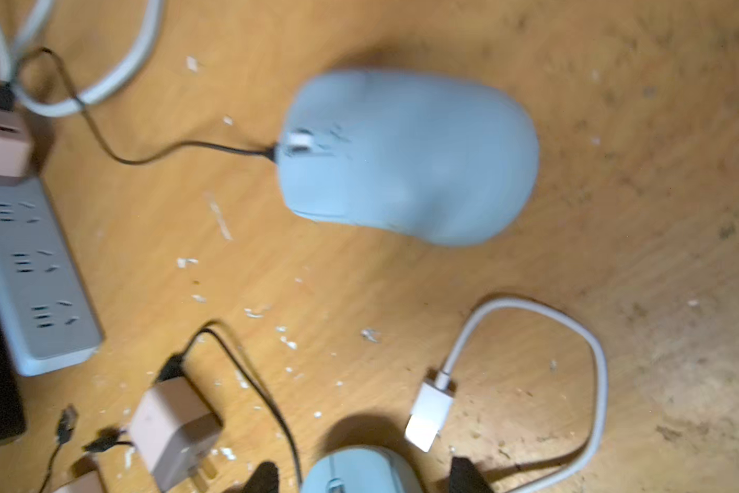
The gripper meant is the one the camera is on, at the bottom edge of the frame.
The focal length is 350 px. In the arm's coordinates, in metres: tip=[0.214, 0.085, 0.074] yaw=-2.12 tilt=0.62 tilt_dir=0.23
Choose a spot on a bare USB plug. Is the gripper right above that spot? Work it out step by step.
Bare USB plug: at (429, 413)
Spot straight below the gripper: (422, 400)
Error right in the image ≈ 0.003 m
Error up in the image ≈ -0.005 m
Image right, in the arm's axes = (cos(yaw), sin(yaw)) = (cos(-2.12), sin(-2.12)) = (-0.522, -0.853)
Image up, in the arm's axes = (-sin(yaw), cos(yaw)) = (0.853, -0.522)
Move = error right × image right + error up × image up = 0.003 × (-0.522, -0.853) + (-0.005) × (0.853, -0.522) = (-0.006, 0.000) m
New position = tip + move = (0.214, 0.085) + (-0.006, 0.000) = (0.208, 0.085) m
Length of the move = √((-0.006)² + 0.000²) = 0.006 m
Lined up (within 0.02 m)? 0.006 < 0.02, so yes
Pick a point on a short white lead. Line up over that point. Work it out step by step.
Short white lead: at (604, 386)
Spot straight below the gripper: (422, 400)
Error right in the image ≈ 0.065 m
Error up in the image ≈ 0.014 m
Image right, in the arm's axes = (cos(yaw), sin(yaw)) = (cos(-2.12), sin(-2.12)) = (-0.522, -0.853)
Image up, in the arm's axes = (-sin(yaw), cos(yaw)) = (0.853, -0.522)
Move = error right × image right + error up × image up = 0.065 × (-0.522, -0.853) + 0.014 × (0.853, -0.522) = (-0.022, -0.063) m
New position = tip + move = (0.214, 0.085) + (-0.022, -0.063) = (0.192, 0.022) m
Length of the move = √((-0.022)² + (-0.063)²) = 0.067 m
Lined up before moving (within 0.02 m)? 0.067 ≥ 0.02, so no
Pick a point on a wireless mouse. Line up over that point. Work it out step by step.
Wireless mouse: at (405, 155)
Spot straight below the gripper: (422, 400)
Error right in the image ≈ 0.001 m
Error up in the image ≈ 0.090 m
Image right, in the arm's axes = (cos(yaw), sin(yaw)) = (cos(-2.12), sin(-2.12)) = (-0.522, -0.853)
Image up, in the arm's axes = (-sin(yaw), cos(yaw)) = (0.853, -0.522)
Move = error right × image right + error up × image up = 0.001 × (-0.522, -0.853) + 0.090 × (0.853, -0.522) = (0.076, -0.048) m
New position = tip + move = (0.214, 0.085) + (0.076, -0.048) = (0.290, 0.037) m
Length of the move = √(0.076² + (-0.048)²) = 0.090 m
Lined up before moving (within 0.02 m)? 0.090 ≥ 0.02, so no
